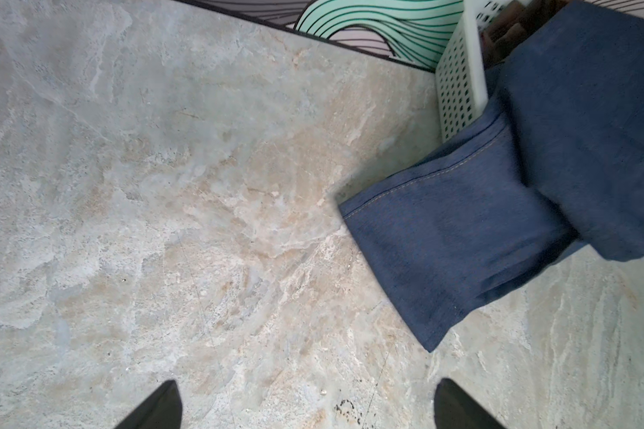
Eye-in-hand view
Query: Tell me whether the white perforated plastic basket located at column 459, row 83 is left or right of the end effector.
Result: Right
Query: Up or down from the gripper's aim in the wrist cam: how far to the white perforated plastic basket? Measure in cm.
Result: Up 7.0 centimetres
Query: Suppose you drive the end effector forward by 20 centimetres. Would you still come up short of the white perforated plastic basket? (Y/N)
Result: Y
